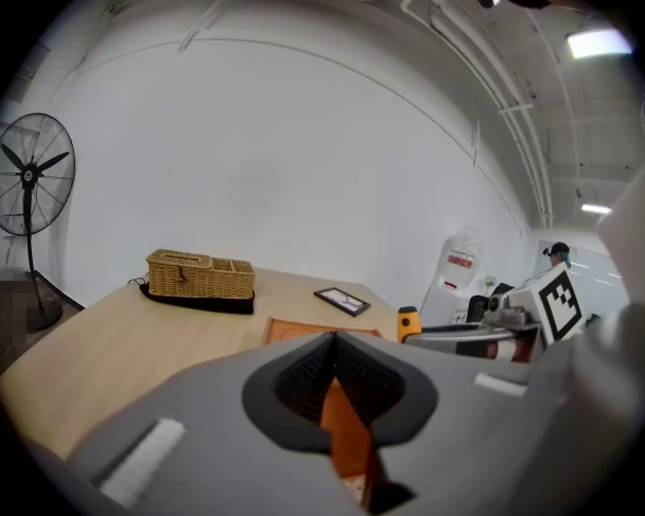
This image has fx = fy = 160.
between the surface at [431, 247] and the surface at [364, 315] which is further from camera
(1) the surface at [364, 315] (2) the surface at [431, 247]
2
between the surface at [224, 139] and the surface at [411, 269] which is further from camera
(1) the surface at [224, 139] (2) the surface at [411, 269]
2
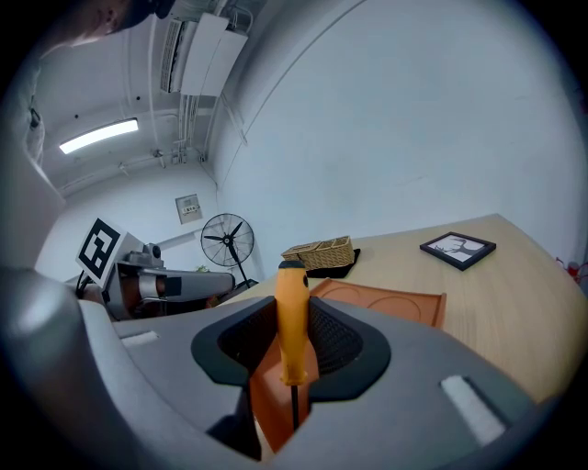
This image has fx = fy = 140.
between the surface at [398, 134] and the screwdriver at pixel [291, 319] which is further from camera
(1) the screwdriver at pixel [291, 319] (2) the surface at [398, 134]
2
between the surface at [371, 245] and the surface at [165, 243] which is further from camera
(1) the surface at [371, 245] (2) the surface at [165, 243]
2
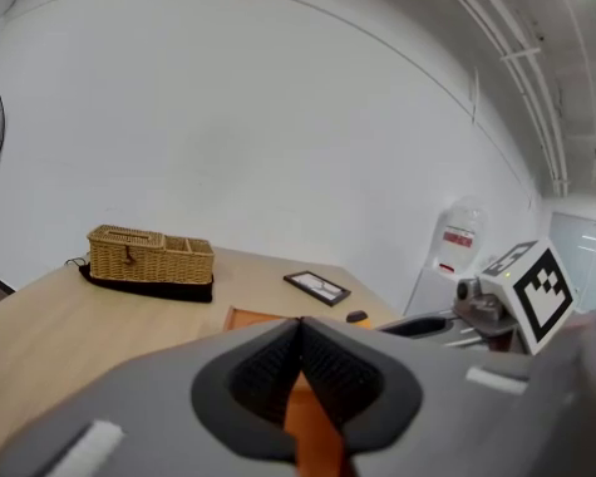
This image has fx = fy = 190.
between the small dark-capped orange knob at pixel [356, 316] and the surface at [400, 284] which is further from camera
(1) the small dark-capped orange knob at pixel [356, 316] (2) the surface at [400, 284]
2
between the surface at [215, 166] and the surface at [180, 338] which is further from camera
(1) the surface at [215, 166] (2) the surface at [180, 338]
1
